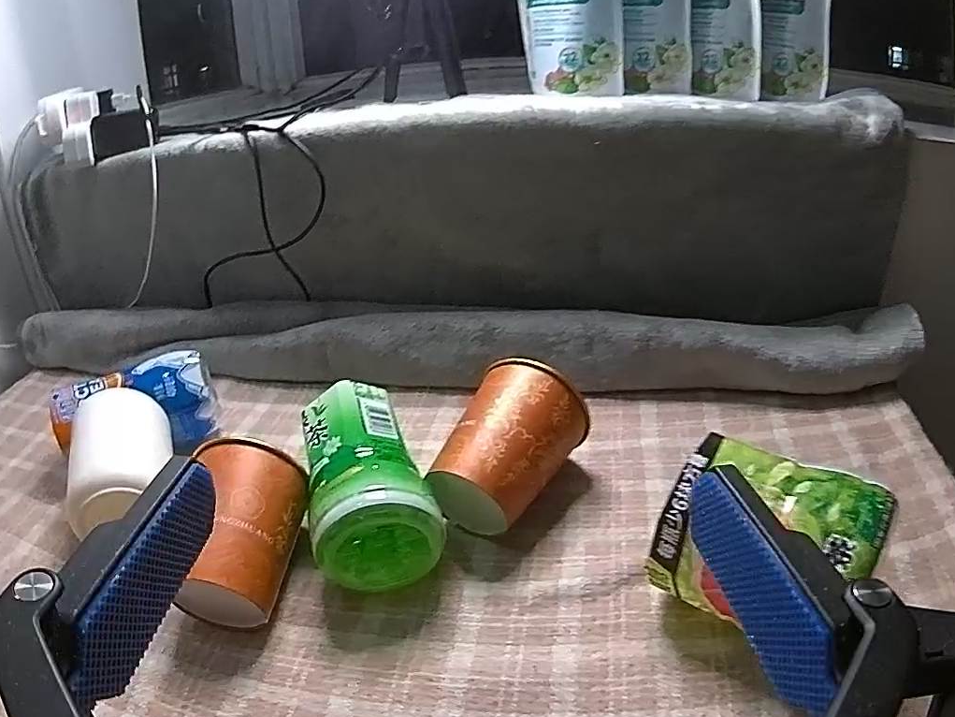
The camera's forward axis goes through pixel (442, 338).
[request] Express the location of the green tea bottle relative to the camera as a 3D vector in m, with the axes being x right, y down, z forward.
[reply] (-0.033, 0.095, 0.244)
